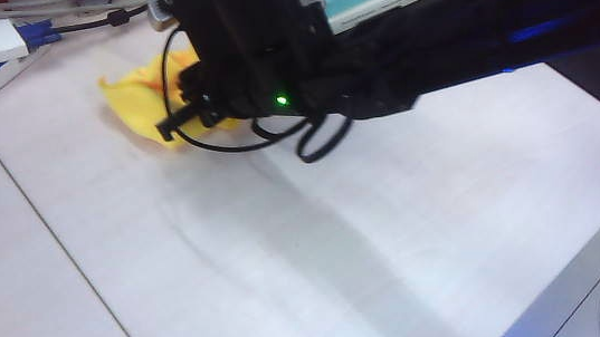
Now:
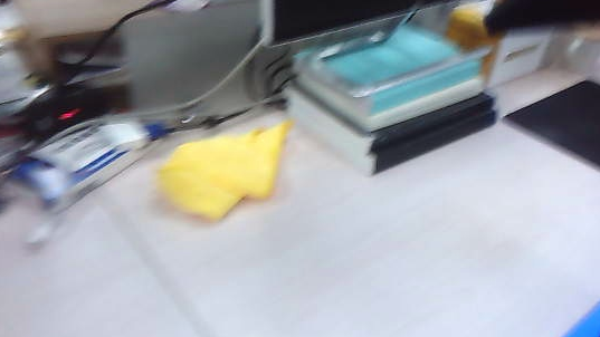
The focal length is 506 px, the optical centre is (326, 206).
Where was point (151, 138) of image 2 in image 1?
[38, 43]
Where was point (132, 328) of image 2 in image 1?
[28, 323]
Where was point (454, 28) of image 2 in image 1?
out of view
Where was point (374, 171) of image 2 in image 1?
hidden
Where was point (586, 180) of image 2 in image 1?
[566, 99]
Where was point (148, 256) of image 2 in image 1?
[43, 217]
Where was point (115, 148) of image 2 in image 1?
out of view
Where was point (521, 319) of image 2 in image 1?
[487, 287]
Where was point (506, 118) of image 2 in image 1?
hidden
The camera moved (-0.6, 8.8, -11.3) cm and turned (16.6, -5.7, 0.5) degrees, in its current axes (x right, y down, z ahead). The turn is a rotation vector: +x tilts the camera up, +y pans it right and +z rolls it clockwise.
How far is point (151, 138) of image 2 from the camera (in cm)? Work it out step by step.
Same point in image 1: (38, 43)
Lens distortion: small
Without the rotation = (38, 43) rotated by (-16.6, 5.7, -0.5) degrees = (112, 201)
Shift in y = 201 − 138 = 63 px
Pixels from centre = 201 − 206 = -5 px
Depth = (focal length × move down − pixels from centre × move ahead) ÷ shift = (506 × 8.8 − (-5) × (-11.3)) ÷ 63 = (4452.8 − 56.5) ÷ 63 = 4396.3 ÷ 63 = 69.8 cm
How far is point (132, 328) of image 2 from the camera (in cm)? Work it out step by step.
Same point in image 1: (28, 323)
Lens distortion: small
Without the rotation = (28, 323) rotated by (-16.6, 5.7, -0.5) degrees = (64, 485)
Shift in y = 485 − 328 = 157 px
Pixels from centre = 485 − 206 = 279 px
Depth = (focal length × move down − pixels from centre × move ahead) ÷ shift = (506 × 8.8 − 279 × (-11.3)) ÷ 157 = (4452.8 − (-3152.7)) ÷ 157 = 7605.5 ÷ 157 = 48.4 cm
